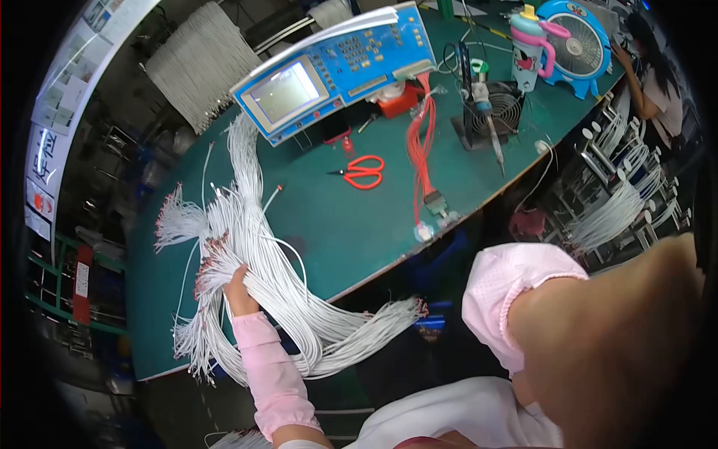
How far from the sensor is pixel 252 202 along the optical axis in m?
0.51

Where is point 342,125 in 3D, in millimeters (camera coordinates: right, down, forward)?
(-50, -224, 543)

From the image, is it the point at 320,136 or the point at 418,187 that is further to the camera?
the point at 320,136

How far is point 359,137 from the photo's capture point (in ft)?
1.73

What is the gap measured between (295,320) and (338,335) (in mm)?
98

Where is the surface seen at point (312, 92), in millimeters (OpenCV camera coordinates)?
(-104, -254, 419)

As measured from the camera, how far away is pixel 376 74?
1.360 ft

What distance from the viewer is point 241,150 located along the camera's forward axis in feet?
1.96

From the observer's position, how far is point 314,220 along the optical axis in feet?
1.56

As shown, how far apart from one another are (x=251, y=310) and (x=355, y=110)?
0.51 meters

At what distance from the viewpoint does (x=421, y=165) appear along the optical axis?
1.411ft

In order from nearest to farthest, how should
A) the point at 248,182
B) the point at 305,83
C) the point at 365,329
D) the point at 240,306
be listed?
1. the point at 240,306
2. the point at 305,83
3. the point at 365,329
4. the point at 248,182

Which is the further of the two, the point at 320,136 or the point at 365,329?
the point at 320,136

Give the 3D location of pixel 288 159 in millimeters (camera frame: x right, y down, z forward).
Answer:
(-198, -150, 583)

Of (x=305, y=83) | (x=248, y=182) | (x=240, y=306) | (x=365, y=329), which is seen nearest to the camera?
(x=240, y=306)

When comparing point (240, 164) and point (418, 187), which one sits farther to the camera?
point (240, 164)

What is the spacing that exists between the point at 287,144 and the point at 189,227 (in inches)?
16.72

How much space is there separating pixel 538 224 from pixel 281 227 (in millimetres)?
1124

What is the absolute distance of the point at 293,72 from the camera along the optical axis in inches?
14.81

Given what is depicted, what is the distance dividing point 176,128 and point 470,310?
3.07 metres

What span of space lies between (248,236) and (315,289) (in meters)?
0.20

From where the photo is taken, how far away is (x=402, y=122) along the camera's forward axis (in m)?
0.51

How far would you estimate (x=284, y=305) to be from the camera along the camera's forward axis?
375mm
